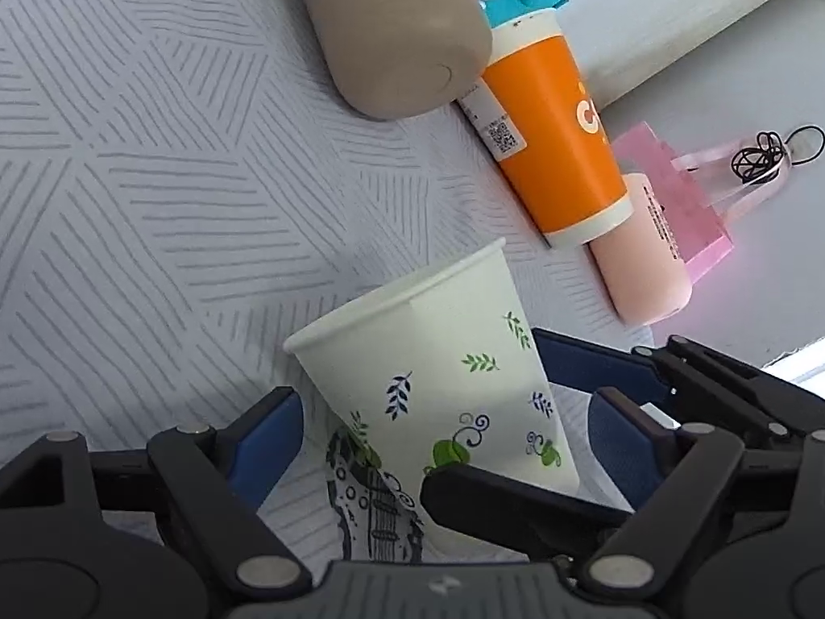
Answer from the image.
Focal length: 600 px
If the robot picked up the pink box near (684, 196), would it need to carry it left or right to reach the orange cup near (555, 131)?
=> Left.
hey, in this photo is the orange cup near (555, 131) on the left or right side of the tan cup near (386, 2)?
=> Right.
Which direction, right or left, would a robot push the pink bottle to get it to the tan cup near (386, 2)?
=> Left.
